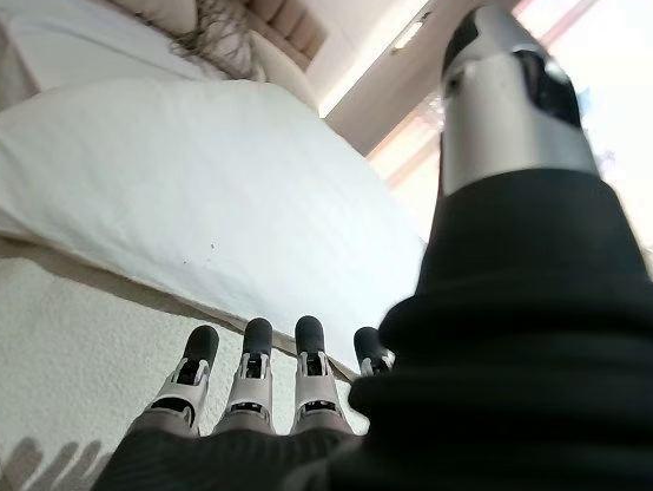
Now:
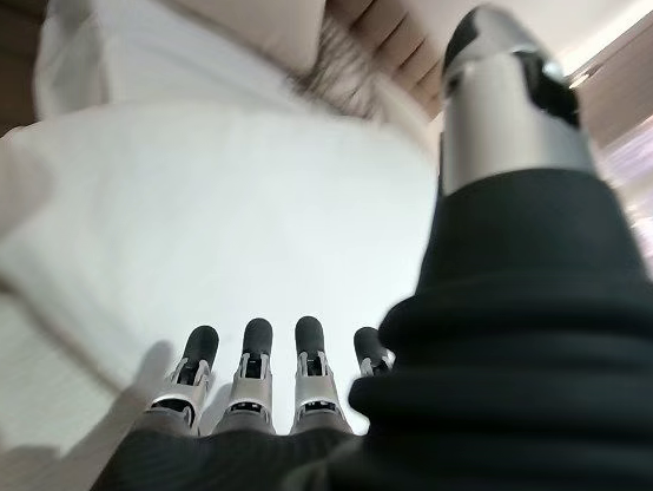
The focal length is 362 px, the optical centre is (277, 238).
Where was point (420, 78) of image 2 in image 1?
[287, 34]
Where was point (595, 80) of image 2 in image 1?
[426, 29]
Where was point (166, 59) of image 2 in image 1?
[67, 37]
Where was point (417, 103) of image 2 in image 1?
[289, 58]
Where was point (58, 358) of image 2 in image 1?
[92, 284]
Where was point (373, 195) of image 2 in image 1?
[274, 143]
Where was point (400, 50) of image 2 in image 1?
[267, 7]
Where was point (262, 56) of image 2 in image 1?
[144, 21]
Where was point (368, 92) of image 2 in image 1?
[248, 51]
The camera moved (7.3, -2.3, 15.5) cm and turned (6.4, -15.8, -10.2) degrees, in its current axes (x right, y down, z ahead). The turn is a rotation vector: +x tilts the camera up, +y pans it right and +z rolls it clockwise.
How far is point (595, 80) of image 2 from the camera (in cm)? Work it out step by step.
Same point in image 1: (426, 29)
Lens distortion: small
With the camera's turn undone = (426, 29) rotated by (-6.4, 15.8, 10.2) degrees = (586, 89)
Disparity in x = 586 - 595 = -9 px, too small to triangulate
Depth by eye: about 208.6 cm
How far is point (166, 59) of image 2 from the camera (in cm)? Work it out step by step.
Same point in image 1: (67, 37)
Lens distortion: small
With the camera's turn undone = (67, 37) rotated by (-6.4, 15.8, 10.2) degrees = (220, 82)
Disparity in x = 220 - 166 = 54 px
Pixels from centre = 220 - 277 = -57 px
Depth = (focal length * move right - pixels from centre * move ahead) / disparity = (362 * 7.3 - (-57) * 15.5) / 54 = (2642.6 - (-883.5)) / 54 = 3526.1 / 54 = 65.3 cm
